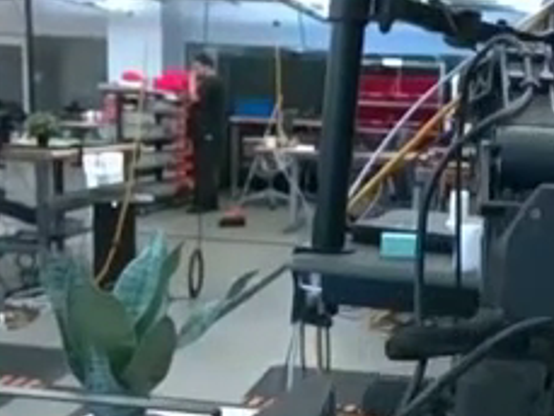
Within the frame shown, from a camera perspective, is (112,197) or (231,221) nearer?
(112,197)

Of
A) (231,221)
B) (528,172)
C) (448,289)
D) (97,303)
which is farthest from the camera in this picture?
(231,221)

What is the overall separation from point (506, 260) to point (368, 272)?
630 mm

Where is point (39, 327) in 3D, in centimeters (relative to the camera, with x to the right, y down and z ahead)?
(-109.9, 57.5, 389.0)

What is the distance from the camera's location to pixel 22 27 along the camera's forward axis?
18.535 ft

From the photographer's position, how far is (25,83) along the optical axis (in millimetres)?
5605

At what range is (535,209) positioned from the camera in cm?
41.2

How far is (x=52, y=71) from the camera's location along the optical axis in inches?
222.80

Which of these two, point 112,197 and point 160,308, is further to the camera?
point 112,197

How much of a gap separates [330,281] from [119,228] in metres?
3.682

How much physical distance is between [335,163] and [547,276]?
0.679 meters

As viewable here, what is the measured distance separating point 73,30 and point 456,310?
516.2cm

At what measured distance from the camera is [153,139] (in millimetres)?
5521

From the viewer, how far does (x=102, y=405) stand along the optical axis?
25.51 inches

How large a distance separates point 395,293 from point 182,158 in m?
4.642

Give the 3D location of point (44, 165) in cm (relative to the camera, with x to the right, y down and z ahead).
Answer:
(-117.6, -20.7, 433.7)

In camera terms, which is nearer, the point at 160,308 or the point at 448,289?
the point at 160,308

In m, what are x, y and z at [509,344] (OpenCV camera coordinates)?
(0.129, 0.076, 0.418)

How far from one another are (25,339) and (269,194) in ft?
8.125

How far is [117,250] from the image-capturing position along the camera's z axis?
4.644m

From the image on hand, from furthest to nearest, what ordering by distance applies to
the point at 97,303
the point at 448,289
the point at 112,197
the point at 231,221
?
the point at 231,221 > the point at 112,197 > the point at 448,289 > the point at 97,303

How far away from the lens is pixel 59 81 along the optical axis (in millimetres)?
5670

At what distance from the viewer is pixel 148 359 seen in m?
0.640
